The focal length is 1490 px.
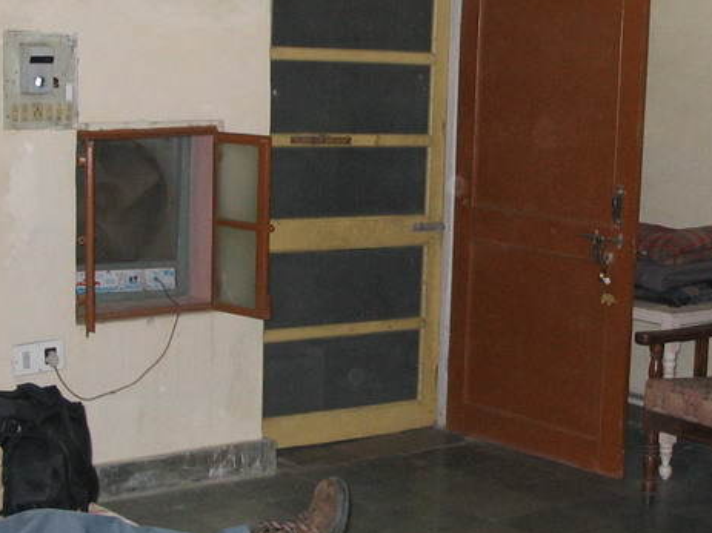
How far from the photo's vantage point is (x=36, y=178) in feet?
16.5

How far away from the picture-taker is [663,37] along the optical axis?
20.9 ft

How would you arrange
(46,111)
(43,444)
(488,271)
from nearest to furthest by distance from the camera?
(43,444) → (46,111) → (488,271)

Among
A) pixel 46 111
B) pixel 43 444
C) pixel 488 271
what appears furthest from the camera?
pixel 488 271

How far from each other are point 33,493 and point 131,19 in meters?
2.16

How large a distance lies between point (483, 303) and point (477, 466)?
0.71m

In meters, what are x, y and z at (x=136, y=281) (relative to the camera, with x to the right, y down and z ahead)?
(-0.79, 0.06, 5.47)

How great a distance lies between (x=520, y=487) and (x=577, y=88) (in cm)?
154

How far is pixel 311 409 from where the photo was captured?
6.11 metres

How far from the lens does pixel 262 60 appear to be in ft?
18.0

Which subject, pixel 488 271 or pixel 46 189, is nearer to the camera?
pixel 46 189

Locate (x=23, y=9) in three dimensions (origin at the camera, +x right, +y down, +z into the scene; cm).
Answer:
(-107, -83, 493)

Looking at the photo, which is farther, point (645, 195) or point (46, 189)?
point (645, 195)

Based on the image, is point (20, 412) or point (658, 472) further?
point (658, 472)

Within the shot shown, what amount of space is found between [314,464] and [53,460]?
2409 millimetres

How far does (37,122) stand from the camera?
16.4 feet

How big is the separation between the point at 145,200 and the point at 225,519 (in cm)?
119

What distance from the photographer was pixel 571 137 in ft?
18.7

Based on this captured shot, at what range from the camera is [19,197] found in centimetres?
500

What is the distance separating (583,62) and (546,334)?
1.08 meters

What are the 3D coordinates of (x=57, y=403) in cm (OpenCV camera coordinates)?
(-73, 34, 371)

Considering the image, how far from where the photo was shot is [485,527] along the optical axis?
5118mm

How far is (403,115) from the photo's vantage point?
6.24m
